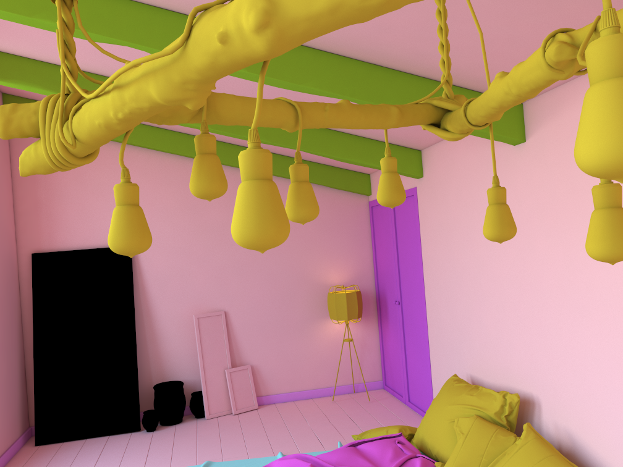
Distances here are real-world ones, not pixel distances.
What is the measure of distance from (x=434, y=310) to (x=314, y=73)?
3.04 m

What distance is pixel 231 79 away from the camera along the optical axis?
4.57 m

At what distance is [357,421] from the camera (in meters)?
6.19

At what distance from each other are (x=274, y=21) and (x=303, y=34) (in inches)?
1.8

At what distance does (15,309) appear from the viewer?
6.41m

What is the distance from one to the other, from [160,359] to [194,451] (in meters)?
1.61

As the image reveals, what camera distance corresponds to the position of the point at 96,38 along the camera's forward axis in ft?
11.3

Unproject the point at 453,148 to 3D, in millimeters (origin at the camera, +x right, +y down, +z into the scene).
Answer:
(1301, -776, 5018)

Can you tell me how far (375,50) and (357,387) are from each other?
16.6ft

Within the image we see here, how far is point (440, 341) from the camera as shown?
557 centimetres

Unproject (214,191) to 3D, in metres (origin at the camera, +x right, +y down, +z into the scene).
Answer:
(-0.25, -0.11, 1.43)

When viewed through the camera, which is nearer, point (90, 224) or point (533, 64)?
point (533, 64)

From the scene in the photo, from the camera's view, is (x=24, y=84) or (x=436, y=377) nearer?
(x=24, y=84)

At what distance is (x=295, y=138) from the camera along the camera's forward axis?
5.46m

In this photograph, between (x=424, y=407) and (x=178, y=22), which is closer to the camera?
(x=178, y=22)

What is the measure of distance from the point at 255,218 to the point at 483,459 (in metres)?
3.46

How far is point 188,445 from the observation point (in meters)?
5.84

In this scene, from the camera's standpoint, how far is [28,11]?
329cm

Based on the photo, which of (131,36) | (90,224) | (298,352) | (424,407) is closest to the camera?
(131,36)

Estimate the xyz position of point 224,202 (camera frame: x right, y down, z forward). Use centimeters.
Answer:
(-113, -40, 715)

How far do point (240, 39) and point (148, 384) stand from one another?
6.70 metres

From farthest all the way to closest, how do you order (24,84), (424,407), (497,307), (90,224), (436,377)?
(90,224)
(424,407)
(436,377)
(24,84)
(497,307)

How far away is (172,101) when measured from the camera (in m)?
1.04
